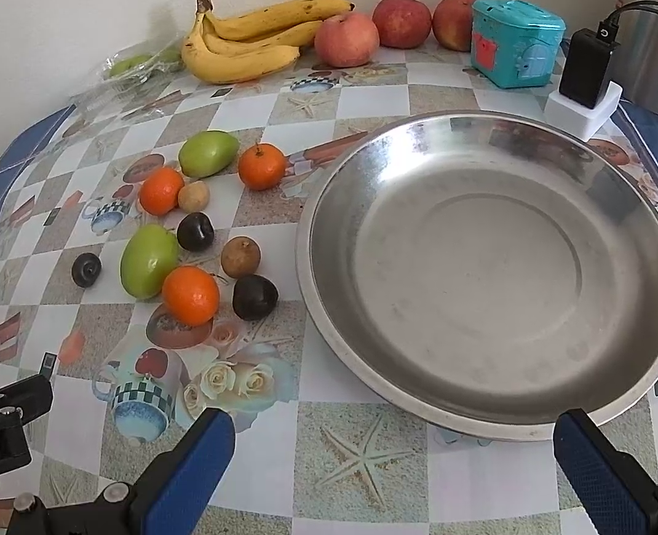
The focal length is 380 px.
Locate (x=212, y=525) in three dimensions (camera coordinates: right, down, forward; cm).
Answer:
(-6.7, 13.0, 15.7)

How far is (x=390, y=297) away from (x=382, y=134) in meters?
0.117

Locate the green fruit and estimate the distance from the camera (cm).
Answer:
[149, 261], 22.9 cm

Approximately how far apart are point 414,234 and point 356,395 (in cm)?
11.0

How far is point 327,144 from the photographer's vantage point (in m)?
0.307

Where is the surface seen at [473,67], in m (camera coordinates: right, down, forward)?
(0.153, -0.233, 0.365)

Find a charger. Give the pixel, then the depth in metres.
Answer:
(586, 72), 0.234 metres

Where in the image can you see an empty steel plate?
[486,275]

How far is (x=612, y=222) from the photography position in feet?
0.681

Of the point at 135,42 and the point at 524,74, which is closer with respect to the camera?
the point at 524,74

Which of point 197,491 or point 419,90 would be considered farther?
point 419,90

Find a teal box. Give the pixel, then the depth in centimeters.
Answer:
(517, 42), 28.1 centimeters

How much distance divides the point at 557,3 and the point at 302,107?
0.410 meters

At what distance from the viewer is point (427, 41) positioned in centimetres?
42.2

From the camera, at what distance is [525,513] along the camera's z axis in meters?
0.133

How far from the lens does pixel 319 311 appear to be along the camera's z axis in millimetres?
182

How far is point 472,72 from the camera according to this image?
14.00 inches

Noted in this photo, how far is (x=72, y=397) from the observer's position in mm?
214

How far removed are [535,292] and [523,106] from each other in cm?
21.9

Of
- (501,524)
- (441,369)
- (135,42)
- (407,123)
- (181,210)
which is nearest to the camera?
(501,524)

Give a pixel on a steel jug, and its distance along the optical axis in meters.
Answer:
(657,55), 0.256 meters

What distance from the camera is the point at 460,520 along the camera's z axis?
0.139m
